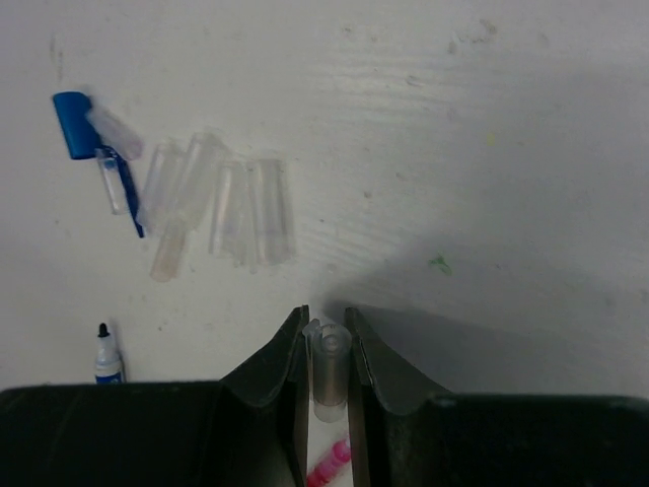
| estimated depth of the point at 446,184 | 12.6 cm. |
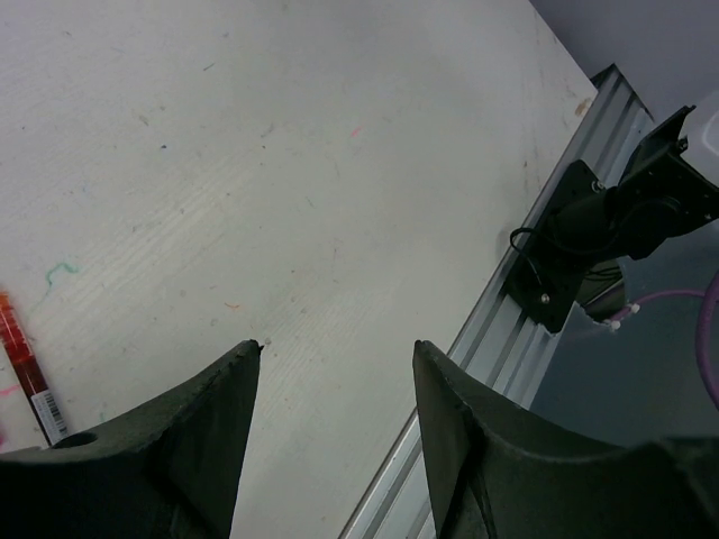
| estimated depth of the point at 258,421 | 26.8 cm. |
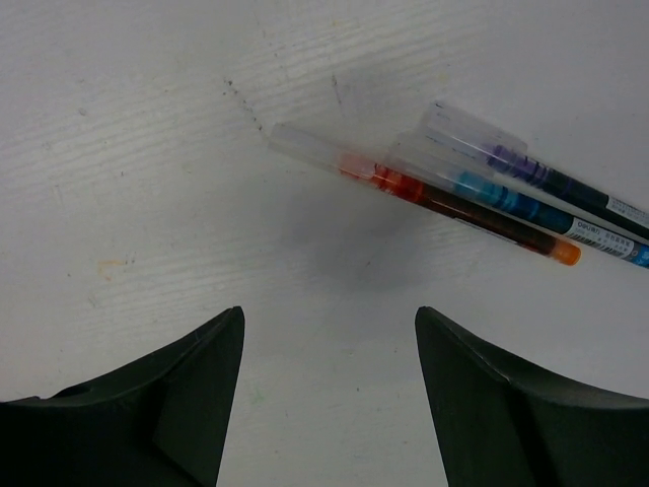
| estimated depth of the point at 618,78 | 15.4 cm. |
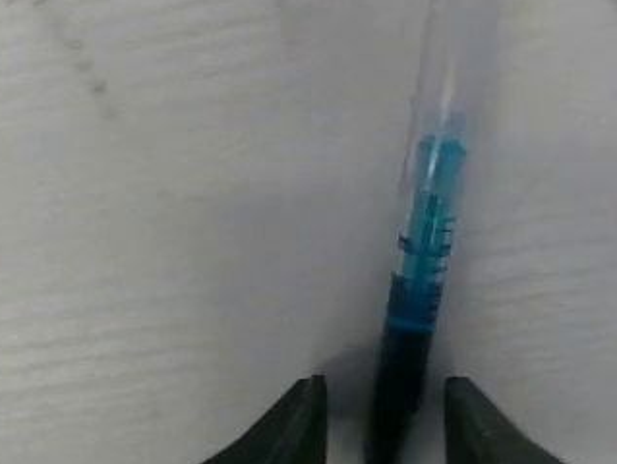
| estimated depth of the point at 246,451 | 10.2 cm. |
